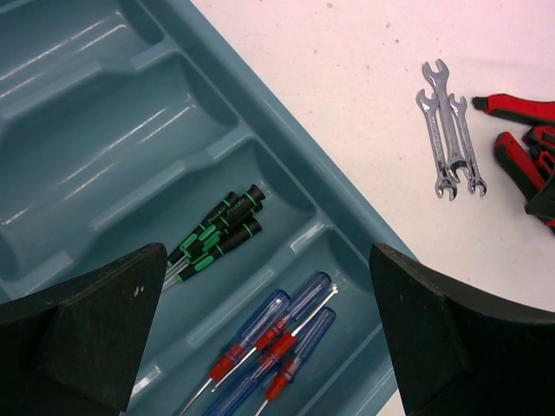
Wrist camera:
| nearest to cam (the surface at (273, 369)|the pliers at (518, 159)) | The surface at (273, 369). |
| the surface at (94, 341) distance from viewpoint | 9.3 cm. |
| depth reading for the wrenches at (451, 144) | 45.2 cm. |
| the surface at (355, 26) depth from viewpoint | 47.1 cm. |
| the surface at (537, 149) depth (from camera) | 47.0 cm. |
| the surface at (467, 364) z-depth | 7.3 cm. |
